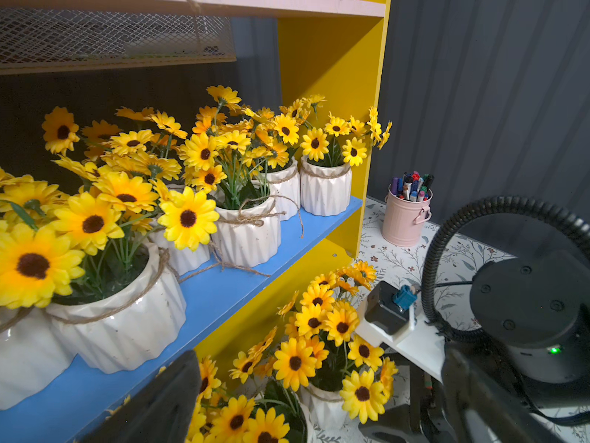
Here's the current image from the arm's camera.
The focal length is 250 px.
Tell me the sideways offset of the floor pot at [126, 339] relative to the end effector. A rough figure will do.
My estimate is 16 centimeters to the left.
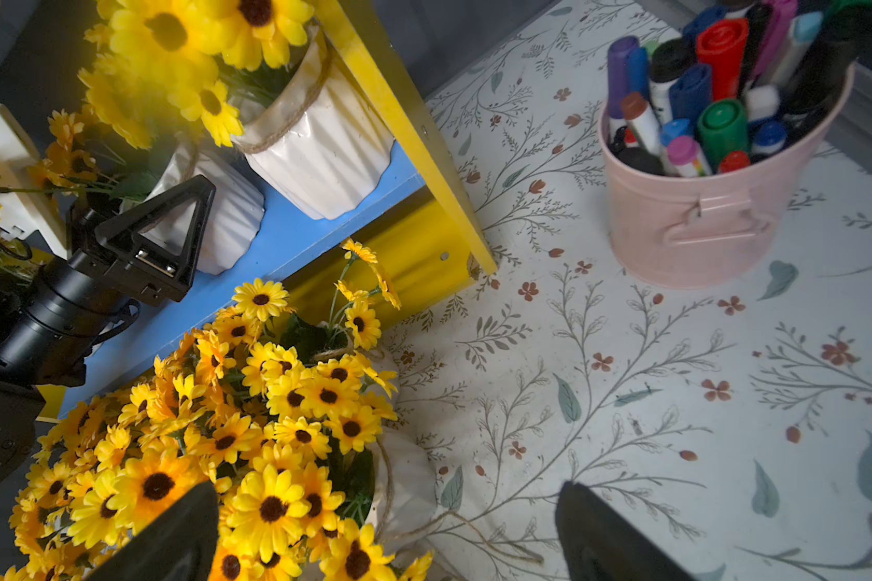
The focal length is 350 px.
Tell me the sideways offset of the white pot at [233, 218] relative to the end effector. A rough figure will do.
My estimate is 14 centimeters to the left.
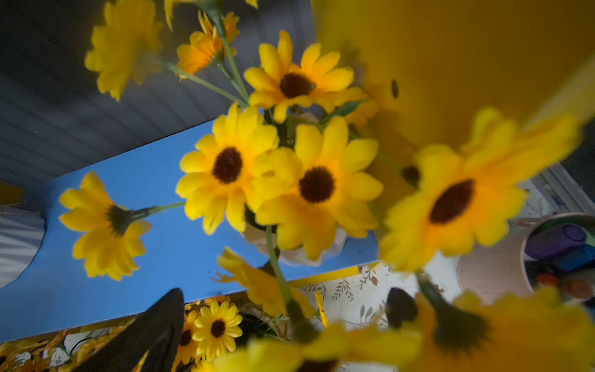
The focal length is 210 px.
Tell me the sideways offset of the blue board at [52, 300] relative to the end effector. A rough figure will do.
My estimate is 26 centimeters to the left.
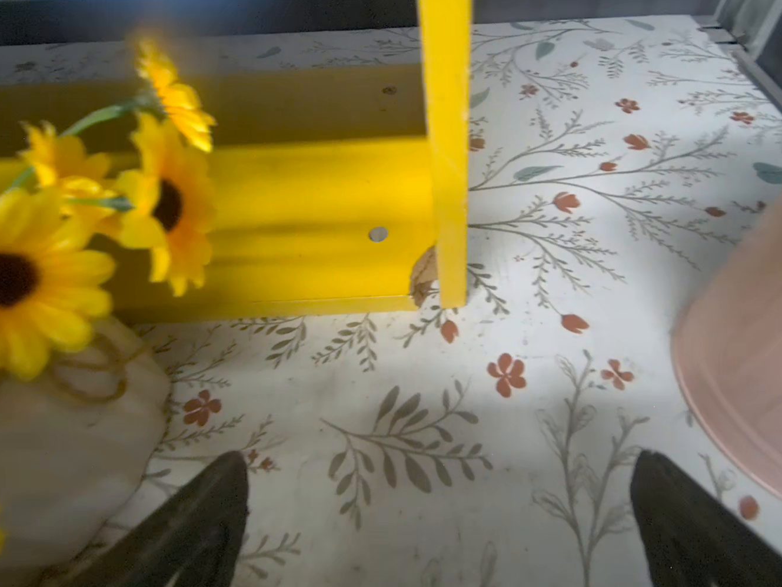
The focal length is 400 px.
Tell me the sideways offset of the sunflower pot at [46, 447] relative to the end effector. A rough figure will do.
My estimate is 11 centimeters to the left.
